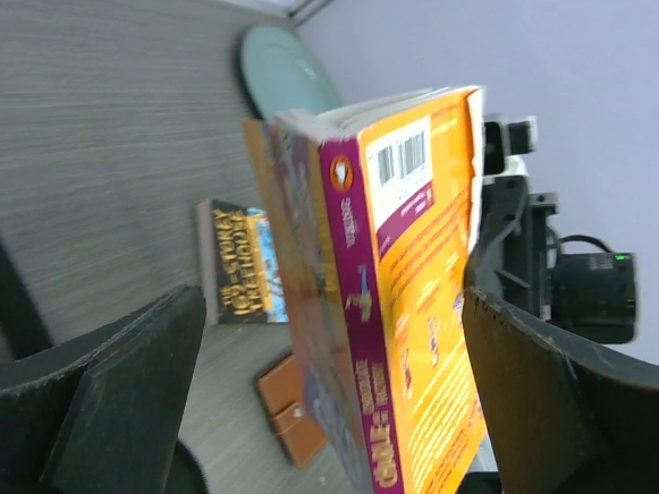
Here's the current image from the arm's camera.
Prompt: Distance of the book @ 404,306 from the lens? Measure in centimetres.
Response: 16.5 centimetres

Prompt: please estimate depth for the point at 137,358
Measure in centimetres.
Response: 10.0 centimetres

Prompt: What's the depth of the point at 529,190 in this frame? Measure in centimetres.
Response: 29.6 centimetres

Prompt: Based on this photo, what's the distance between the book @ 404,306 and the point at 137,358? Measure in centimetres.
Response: 9.6 centimetres

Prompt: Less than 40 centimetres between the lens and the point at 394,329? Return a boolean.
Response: true

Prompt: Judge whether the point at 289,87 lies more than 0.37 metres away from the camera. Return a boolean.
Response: true

